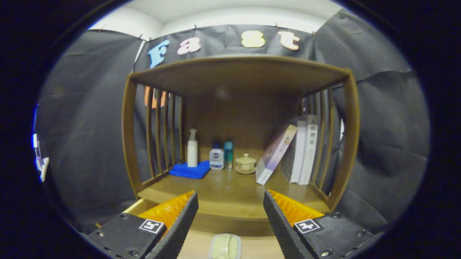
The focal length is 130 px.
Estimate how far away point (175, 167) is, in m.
0.483
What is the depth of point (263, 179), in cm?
41.2
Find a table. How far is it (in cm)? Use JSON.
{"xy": [230, 195], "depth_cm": 35.1}
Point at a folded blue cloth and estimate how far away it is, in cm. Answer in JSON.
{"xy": [190, 170], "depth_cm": 48.0}
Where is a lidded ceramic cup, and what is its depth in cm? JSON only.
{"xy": [245, 162], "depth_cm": 50.5}
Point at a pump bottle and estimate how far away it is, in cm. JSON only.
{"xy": [192, 149], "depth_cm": 55.4}
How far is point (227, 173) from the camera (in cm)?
52.2
